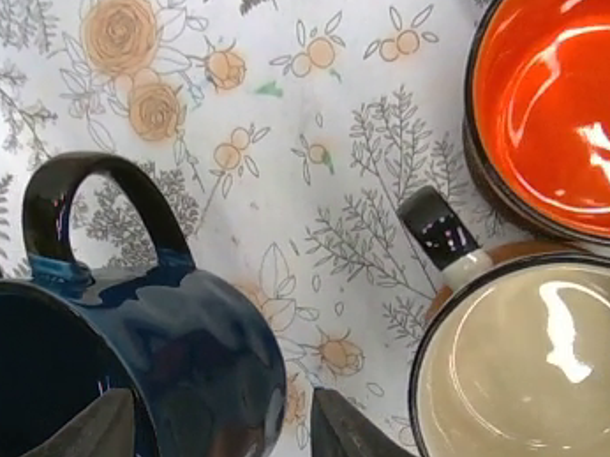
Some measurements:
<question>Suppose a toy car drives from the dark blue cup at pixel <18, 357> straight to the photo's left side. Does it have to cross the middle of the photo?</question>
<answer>No</answer>
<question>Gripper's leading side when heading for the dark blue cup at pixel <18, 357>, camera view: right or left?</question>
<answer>Left</answer>
